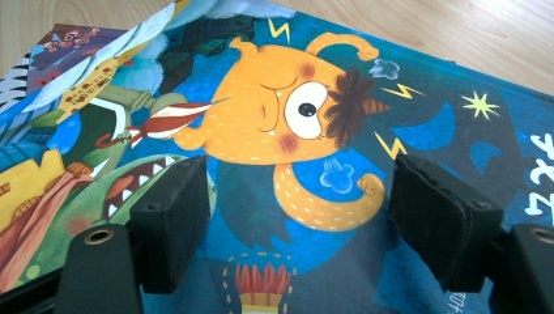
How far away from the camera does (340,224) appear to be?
0.102 meters

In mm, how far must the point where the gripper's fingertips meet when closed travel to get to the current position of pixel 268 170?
12

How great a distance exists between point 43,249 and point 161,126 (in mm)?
62

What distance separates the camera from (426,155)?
0.118 meters

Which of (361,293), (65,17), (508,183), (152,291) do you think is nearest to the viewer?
(152,291)

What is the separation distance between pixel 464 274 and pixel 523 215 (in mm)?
63

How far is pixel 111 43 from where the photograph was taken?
164 millimetres

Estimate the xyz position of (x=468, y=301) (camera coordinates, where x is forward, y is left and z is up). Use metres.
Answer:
(0.078, -0.053, -0.040)

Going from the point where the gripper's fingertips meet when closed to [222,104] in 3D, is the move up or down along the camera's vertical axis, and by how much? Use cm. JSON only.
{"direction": "up", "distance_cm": 3.2}

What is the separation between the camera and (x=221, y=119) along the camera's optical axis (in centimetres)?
13.0

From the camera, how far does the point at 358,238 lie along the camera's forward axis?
0.099 metres

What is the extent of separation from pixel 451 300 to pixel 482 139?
2.86 inches

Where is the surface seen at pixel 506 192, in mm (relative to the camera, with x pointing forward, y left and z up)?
(109, -89, -14)

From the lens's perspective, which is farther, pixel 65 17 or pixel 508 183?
pixel 65 17

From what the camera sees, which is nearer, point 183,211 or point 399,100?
point 183,211

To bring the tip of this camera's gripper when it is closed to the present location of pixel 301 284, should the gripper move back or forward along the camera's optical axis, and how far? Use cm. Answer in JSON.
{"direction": "back", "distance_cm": 2.1}

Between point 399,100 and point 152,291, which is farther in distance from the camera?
point 399,100

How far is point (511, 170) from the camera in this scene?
0.114 metres

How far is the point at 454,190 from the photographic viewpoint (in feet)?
0.221

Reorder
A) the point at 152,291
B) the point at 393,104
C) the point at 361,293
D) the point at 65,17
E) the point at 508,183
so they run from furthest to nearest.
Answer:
the point at 65,17
the point at 393,104
the point at 508,183
the point at 361,293
the point at 152,291

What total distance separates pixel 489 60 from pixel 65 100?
263 millimetres

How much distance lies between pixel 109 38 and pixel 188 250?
0.167 m

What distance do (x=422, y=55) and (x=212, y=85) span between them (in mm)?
115

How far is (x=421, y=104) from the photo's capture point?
135 mm

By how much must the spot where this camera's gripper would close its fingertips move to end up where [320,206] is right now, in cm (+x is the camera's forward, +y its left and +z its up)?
(-0.6, -0.8, -1.2)

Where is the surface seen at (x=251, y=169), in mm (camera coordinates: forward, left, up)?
(115, 10, -5)

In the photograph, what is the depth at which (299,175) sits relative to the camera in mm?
113
